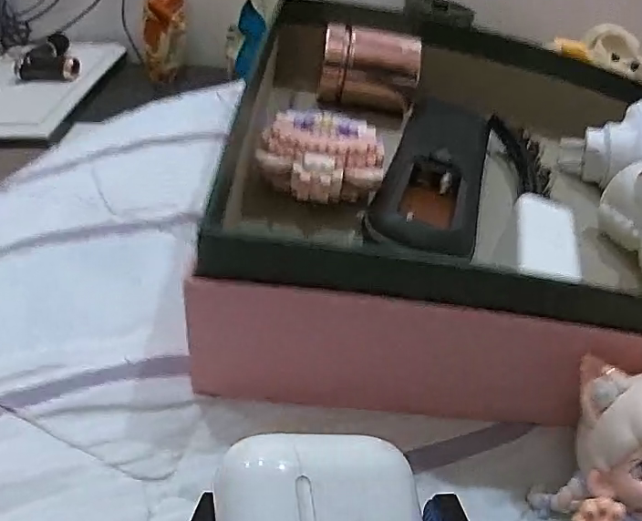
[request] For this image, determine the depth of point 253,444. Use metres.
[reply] 0.101 metres
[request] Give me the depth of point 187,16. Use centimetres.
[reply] 104.9 centimetres
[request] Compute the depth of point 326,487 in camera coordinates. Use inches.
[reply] 3.8 inches
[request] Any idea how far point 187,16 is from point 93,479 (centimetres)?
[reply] 109.3 centimetres
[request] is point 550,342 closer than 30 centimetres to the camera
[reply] Yes
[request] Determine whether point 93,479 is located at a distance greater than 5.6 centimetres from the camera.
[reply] Yes
